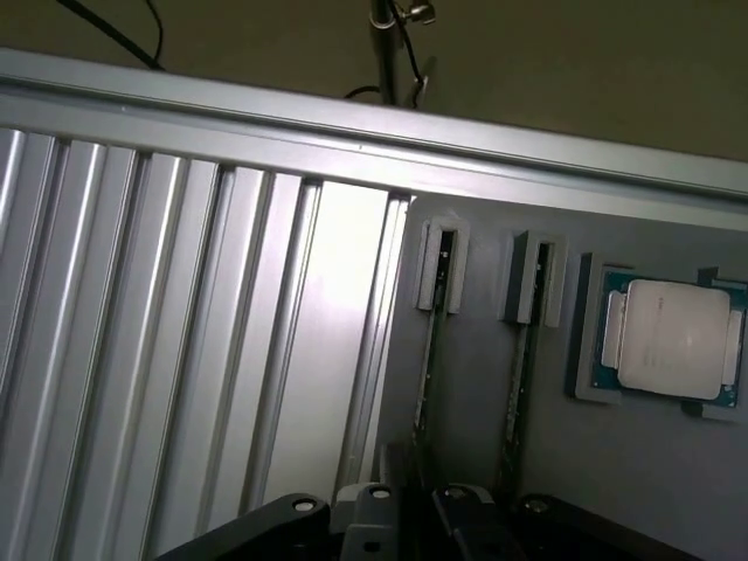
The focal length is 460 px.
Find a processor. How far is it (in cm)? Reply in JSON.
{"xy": [669, 339], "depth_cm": 17.0}
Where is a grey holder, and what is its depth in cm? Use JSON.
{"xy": [430, 267], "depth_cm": 17.0}
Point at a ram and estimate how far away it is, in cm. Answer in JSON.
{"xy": [429, 352], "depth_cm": 18.3}
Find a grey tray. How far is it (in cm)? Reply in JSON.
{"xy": [468, 374], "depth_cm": 18.7}
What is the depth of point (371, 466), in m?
0.200
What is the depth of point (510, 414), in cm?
18.3
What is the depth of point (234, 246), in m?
0.210
